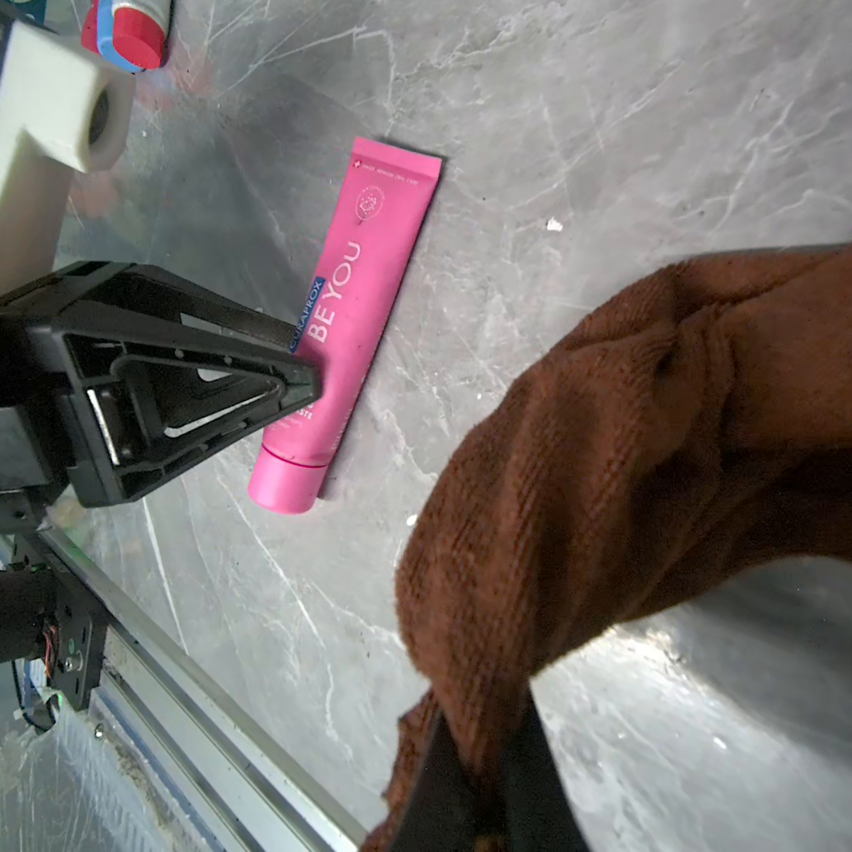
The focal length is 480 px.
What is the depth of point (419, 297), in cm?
19.4
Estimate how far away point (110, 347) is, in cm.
16.1
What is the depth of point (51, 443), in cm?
15.2
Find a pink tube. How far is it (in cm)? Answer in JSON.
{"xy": [389, 182], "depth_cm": 19.4}
